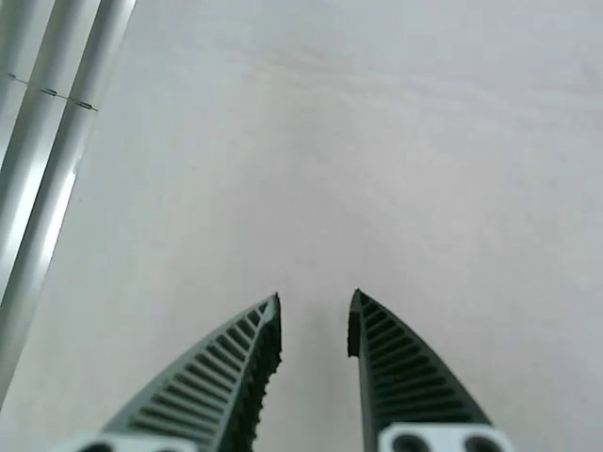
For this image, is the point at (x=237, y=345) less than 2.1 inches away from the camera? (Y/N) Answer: N
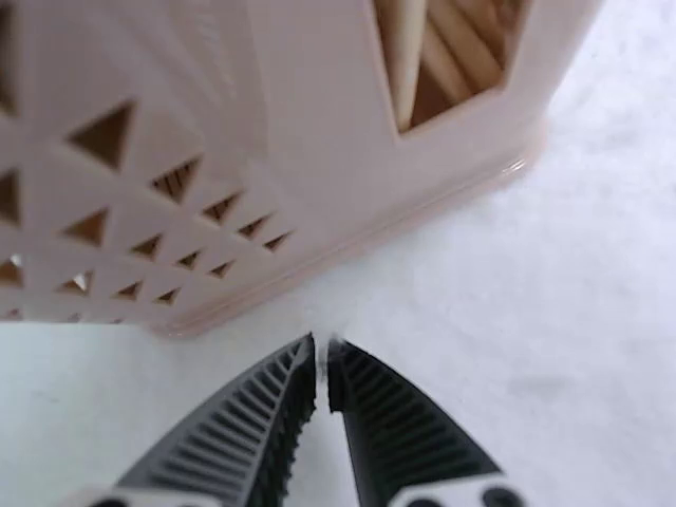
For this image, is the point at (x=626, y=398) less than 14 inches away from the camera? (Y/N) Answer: Y
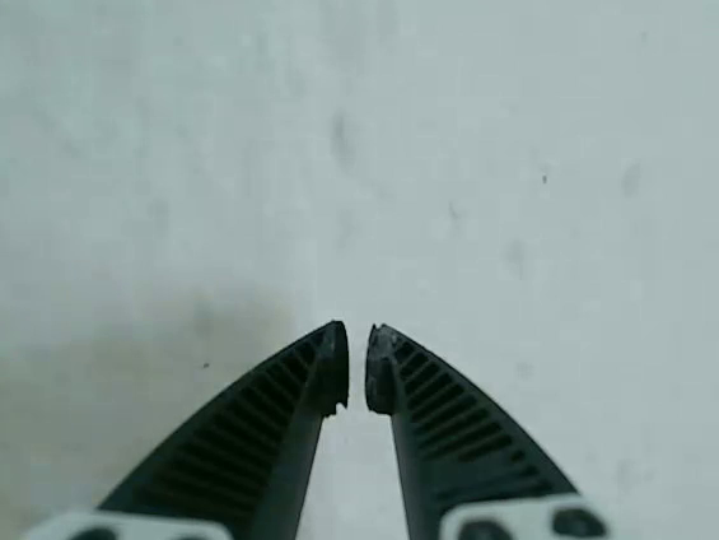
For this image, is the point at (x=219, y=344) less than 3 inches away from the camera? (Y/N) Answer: N
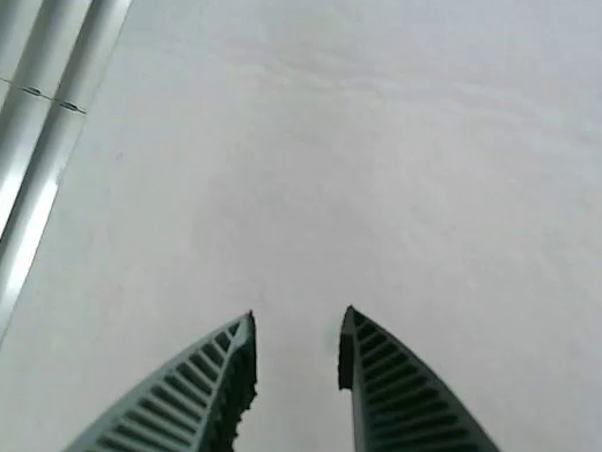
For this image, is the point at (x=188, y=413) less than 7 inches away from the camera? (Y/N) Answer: Y
